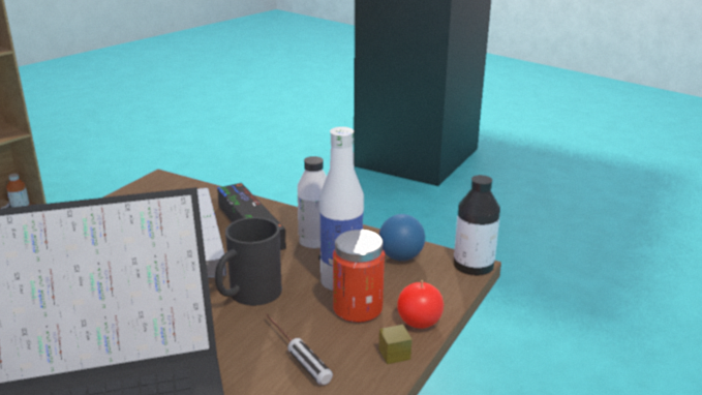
The distance between the lens and point column 27, row 310 is 83.2 centimetres.
The scene depth at point column 229, row 341 is 92.7 centimetres.
The distance from the camera to the ball at column 402, row 237 is 106.3 centimetres.
Going straight from the ball at column 402, row 237 to the bottle at column 338, row 200 covers 14.3 centimetres.
